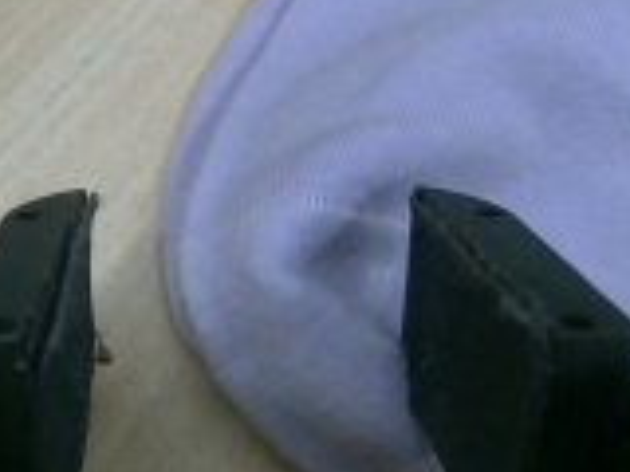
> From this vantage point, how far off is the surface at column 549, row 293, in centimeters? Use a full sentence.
In this image, the depth of the surface at column 549, row 293 is roughly 7.7 centimeters.
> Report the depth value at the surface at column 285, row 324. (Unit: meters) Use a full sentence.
The distance from the camera to the surface at column 285, row 324 is 0.096 meters.
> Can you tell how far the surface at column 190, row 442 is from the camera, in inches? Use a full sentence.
Relative to the camera, the surface at column 190, row 442 sits at a depth of 4.4 inches.
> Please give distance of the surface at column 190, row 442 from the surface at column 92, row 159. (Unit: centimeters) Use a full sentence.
The Euclidean distance from the surface at column 190, row 442 to the surface at column 92, row 159 measures 4.3 centimeters.
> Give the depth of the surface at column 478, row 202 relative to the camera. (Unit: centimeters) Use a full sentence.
The surface at column 478, row 202 lies at roughly 9.5 centimeters from the camera.
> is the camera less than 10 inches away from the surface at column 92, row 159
Yes
